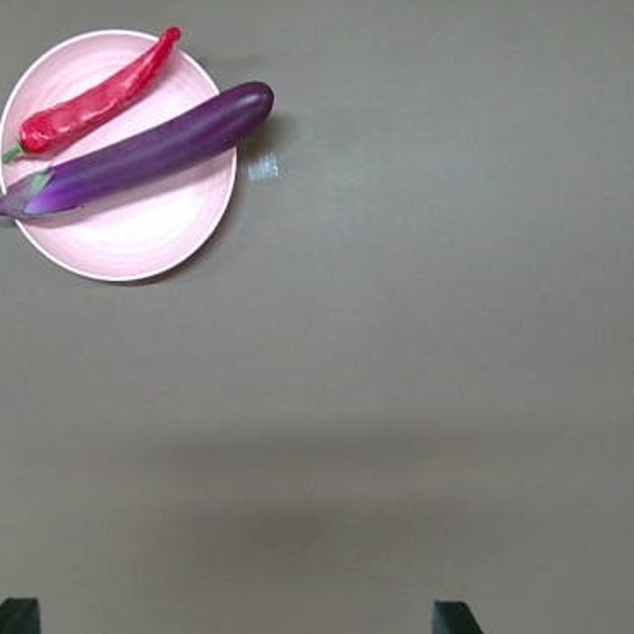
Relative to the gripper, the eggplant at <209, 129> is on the left.
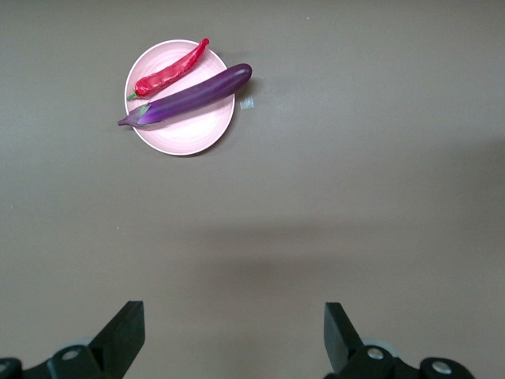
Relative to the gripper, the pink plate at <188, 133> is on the left.
